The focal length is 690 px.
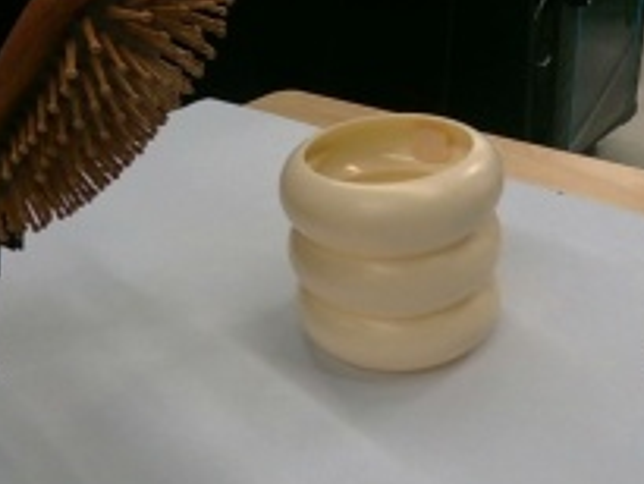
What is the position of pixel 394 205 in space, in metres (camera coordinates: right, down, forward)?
(0.029, -0.015, 0.282)

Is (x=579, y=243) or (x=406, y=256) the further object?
(x=579, y=243)

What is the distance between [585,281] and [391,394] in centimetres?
13.7

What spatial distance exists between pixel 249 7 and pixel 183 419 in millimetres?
1330

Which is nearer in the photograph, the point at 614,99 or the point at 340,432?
the point at 340,432

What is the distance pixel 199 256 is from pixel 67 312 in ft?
0.297

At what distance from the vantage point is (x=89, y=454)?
30.4 centimetres

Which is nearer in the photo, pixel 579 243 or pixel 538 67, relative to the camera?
pixel 579 243

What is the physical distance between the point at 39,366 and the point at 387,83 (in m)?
1.215

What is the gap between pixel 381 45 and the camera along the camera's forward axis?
1.435m

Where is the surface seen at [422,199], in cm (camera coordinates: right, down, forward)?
(4.0, -1.7, 28.2)

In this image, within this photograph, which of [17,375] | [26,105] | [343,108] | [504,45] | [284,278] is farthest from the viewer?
[504,45]

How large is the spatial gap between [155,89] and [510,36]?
1.468 m

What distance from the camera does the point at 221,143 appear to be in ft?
1.998

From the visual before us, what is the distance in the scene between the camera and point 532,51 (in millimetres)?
1613

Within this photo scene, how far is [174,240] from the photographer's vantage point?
0.465 metres

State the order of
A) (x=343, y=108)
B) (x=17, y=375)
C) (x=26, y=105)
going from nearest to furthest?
(x=26, y=105), (x=17, y=375), (x=343, y=108)

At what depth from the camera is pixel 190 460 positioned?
29.6 cm

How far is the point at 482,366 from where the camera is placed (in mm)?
333

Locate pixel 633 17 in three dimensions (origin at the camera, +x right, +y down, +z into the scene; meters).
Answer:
(0.860, -0.625, 1.944)

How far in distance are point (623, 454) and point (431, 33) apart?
1236 mm

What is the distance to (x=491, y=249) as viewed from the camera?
0.317 m

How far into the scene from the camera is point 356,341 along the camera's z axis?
0.322 m
